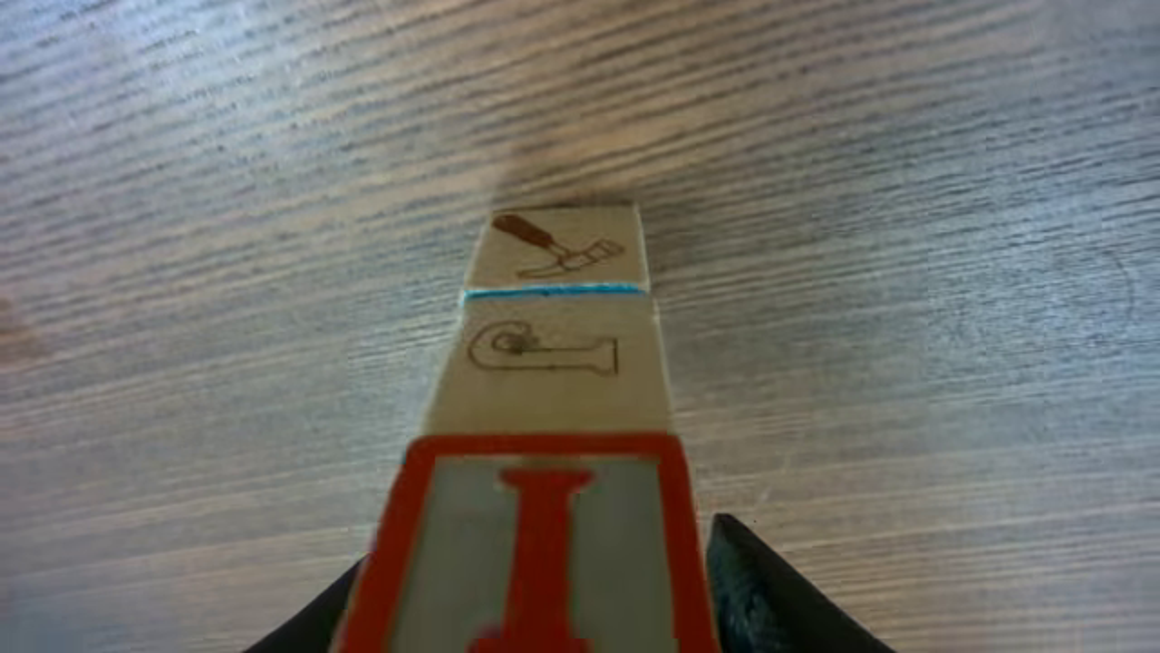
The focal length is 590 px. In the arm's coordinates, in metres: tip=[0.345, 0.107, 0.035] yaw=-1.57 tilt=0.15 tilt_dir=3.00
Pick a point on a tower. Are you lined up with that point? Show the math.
Tower: pixel (551, 338)
Going straight down, the gripper lands at: (579, 362)
Error right in the picture: about -0.003 m
Error up in the picture: about 0.035 m
Picture right, in the arm's axes = (cos(yaw), sin(yaw)) = (cos(-1.57), sin(-1.57)) = (0.001, -1.000)
Picture up, in the arm's axes = (-sin(yaw), cos(yaw)) = (1.000, 0.001)
Move = error right * picture right + error up * picture up = -0.003 * (0.001, -1.000) + 0.035 * (1.000, 0.001) = (0.035, 0.003) m
Goal = tip + move = (0.345, 0.107) + (0.035, 0.003) = (0.380, 0.110) m
Distance to move = sqrt(0.035^2 + 0.003^2) = 0.035 m
Lined up (within 0.02 m)? 0.035 >= 0.02, so no
